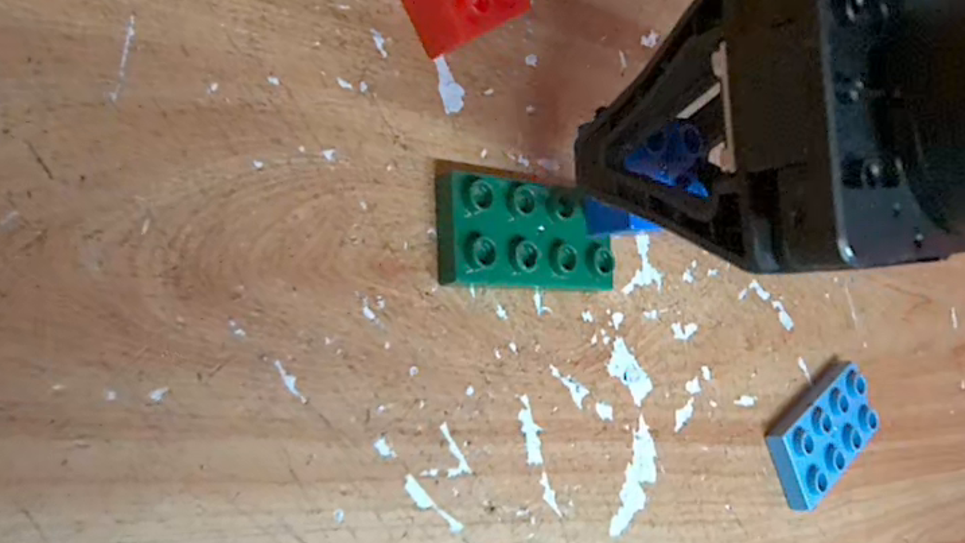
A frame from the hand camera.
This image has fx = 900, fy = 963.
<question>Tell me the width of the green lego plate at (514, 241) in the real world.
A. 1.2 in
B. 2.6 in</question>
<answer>A</answer>
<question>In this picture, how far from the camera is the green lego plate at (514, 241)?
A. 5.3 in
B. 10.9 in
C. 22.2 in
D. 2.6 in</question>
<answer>B</answer>
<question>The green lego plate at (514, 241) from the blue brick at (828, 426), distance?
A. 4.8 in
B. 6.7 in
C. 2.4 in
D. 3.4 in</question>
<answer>B</answer>
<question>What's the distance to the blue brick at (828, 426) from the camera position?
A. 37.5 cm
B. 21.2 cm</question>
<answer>A</answer>
